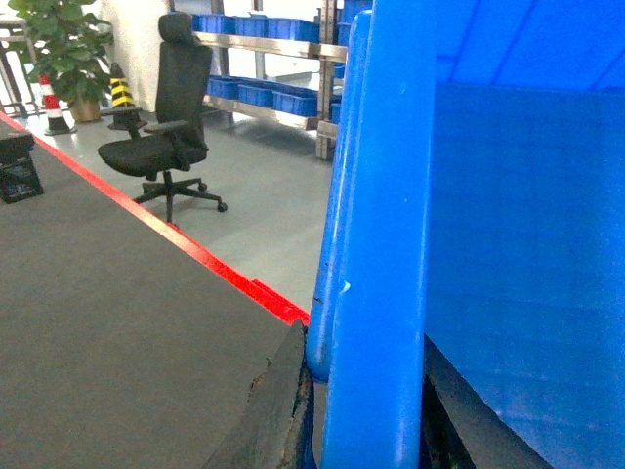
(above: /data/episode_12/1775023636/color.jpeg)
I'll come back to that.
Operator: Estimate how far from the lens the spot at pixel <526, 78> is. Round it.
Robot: approximately 25 cm
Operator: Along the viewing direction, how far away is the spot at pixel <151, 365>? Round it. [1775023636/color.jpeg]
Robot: approximately 52 cm
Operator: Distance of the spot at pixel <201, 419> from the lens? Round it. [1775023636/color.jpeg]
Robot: approximately 45 cm
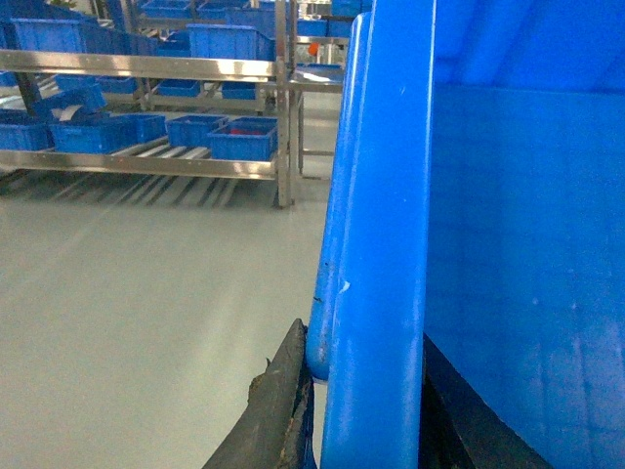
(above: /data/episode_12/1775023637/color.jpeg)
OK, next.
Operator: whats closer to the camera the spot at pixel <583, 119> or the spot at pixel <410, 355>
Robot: the spot at pixel <410, 355>
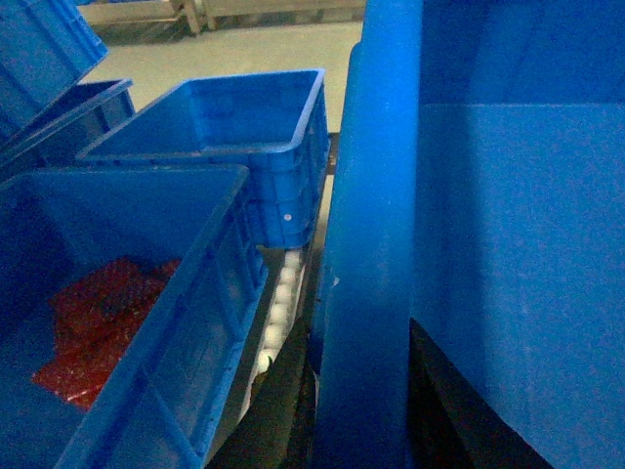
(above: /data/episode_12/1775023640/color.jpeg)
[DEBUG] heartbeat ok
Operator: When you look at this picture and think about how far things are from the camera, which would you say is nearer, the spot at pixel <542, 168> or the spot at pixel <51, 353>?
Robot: the spot at pixel <542, 168>
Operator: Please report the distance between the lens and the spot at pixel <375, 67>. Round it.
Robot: approximately 10 cm
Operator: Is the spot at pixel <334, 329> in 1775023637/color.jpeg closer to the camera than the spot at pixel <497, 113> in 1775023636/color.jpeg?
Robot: yes
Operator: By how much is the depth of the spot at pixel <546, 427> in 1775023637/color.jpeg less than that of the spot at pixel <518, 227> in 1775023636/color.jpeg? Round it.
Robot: 4 cm
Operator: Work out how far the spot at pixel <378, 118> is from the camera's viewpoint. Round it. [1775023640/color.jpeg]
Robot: approximately 9 cm
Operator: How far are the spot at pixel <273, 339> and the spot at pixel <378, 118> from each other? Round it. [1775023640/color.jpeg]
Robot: approximately 42 cm
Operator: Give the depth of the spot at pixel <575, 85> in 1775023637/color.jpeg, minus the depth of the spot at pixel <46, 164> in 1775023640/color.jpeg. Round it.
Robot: -40 cm
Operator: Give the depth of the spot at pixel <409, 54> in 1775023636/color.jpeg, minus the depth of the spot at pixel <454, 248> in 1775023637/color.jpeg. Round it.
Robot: -15 cm
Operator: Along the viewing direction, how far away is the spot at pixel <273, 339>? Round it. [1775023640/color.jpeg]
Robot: approximately 48 cm
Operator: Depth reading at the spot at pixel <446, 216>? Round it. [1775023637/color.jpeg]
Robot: approximately 24 cm
